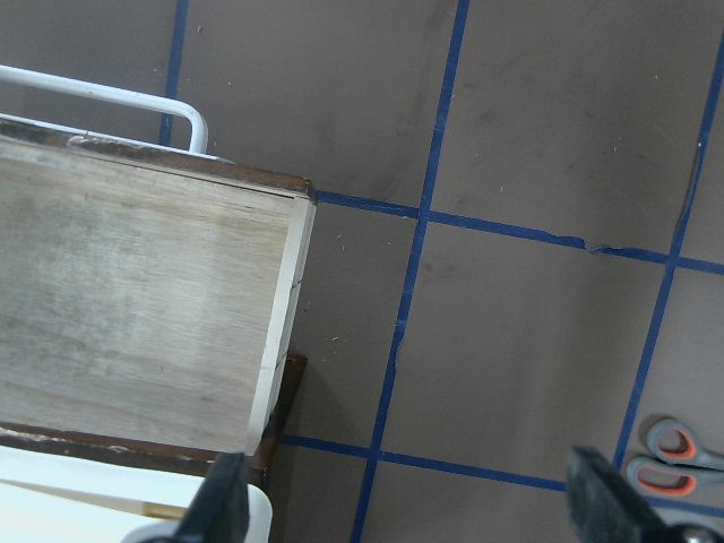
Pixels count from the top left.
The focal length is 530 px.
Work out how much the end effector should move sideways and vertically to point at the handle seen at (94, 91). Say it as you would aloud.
Left eighteen centimetres, up fifteen centimetres.
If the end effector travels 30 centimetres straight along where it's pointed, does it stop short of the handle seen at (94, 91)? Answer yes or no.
No.
